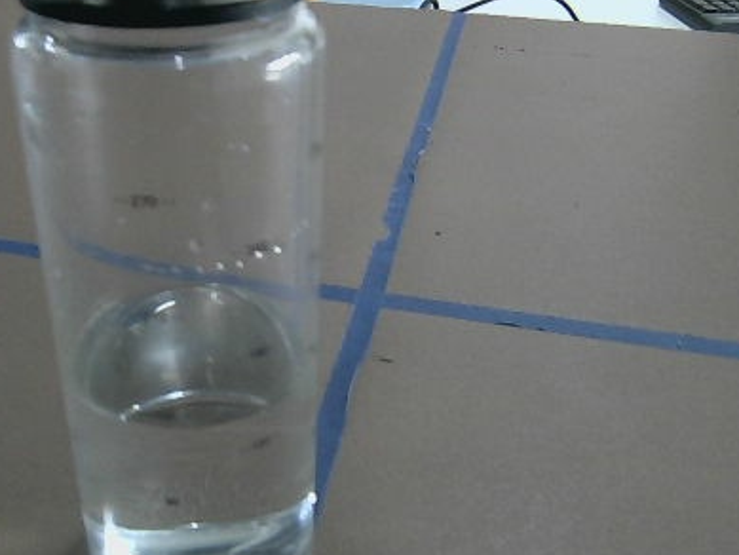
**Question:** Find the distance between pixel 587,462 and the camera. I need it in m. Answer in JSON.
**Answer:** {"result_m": 0.277}

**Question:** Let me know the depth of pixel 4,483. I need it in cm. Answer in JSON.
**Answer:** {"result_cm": 24.9}

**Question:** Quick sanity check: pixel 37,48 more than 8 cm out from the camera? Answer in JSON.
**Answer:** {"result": true}

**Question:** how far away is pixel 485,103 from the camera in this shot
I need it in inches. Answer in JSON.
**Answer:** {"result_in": 20.7}

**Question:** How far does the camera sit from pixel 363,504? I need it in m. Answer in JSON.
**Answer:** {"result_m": 0.254}

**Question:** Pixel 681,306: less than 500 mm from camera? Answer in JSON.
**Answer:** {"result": true}

